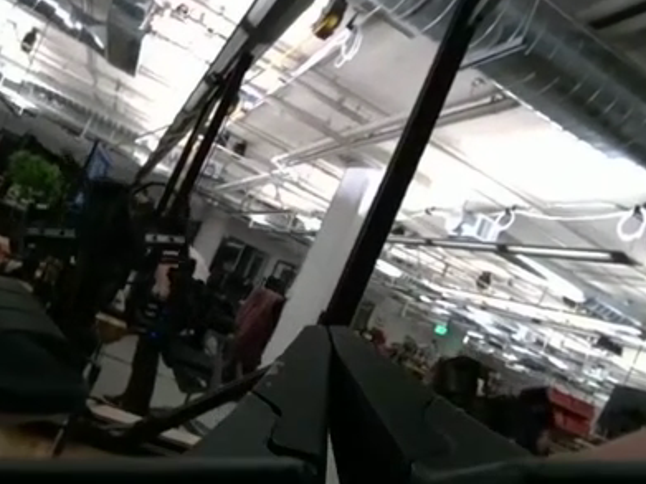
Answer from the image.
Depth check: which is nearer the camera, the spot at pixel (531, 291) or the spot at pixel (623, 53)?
The spot at pixel (623, 53)
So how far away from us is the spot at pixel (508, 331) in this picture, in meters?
5.68 meters
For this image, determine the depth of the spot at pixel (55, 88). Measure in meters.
5.11 meters
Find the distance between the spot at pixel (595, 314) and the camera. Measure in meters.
5.61 meters
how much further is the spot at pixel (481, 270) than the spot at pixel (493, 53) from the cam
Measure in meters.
2.77 meters
